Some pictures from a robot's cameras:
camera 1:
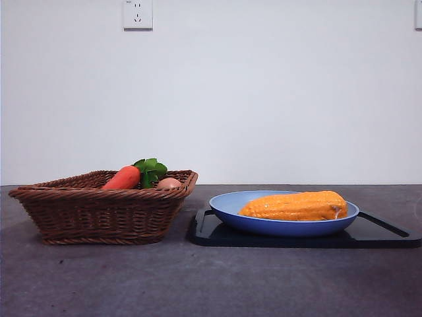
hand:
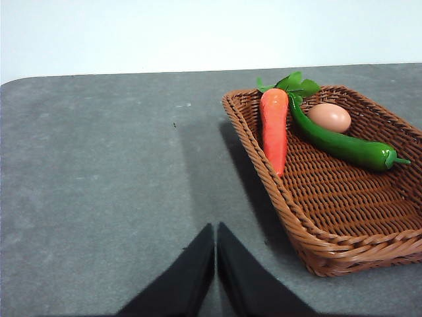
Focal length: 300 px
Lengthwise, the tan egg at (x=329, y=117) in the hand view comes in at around 57 millimetres.
